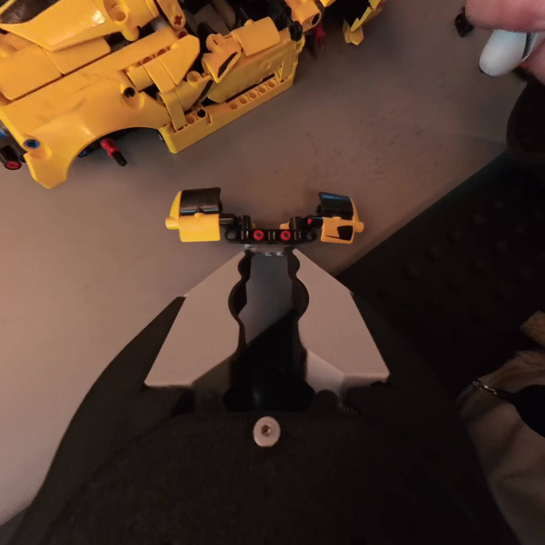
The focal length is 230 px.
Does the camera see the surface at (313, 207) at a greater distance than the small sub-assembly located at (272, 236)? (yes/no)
Yes.
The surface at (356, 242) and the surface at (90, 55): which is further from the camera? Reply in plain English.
The surface at (356, 242) is further.
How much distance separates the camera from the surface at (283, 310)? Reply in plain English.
That's 15.7 cm.
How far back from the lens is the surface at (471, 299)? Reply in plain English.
15.2 cm or so.
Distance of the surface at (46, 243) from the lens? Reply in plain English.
About 13.8 cm.
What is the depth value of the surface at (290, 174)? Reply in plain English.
Its depth is about 16.5 cm.
